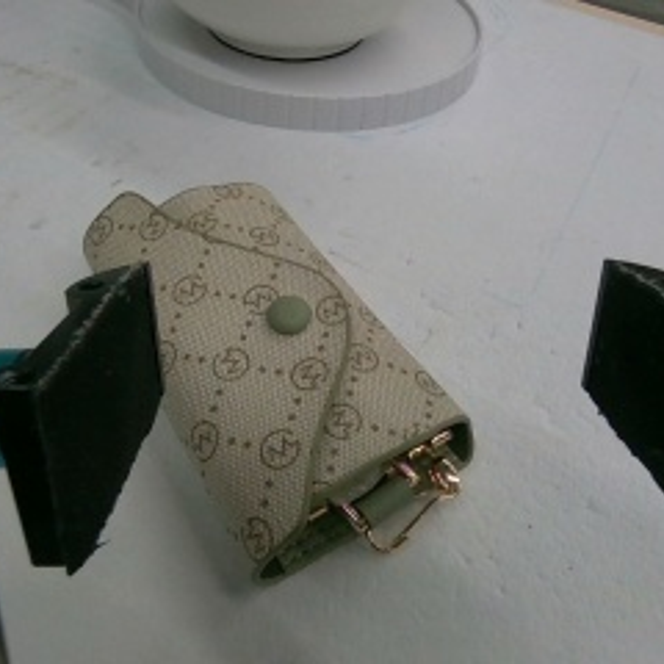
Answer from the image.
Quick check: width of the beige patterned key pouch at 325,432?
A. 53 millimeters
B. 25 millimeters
A
